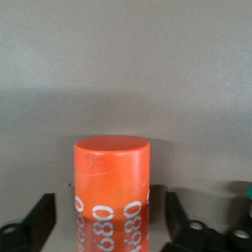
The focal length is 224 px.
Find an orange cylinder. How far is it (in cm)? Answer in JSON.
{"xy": [111, 171], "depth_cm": 11.9}
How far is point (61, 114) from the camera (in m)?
0.160
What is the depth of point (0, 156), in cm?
16.9
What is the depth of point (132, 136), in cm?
15.6
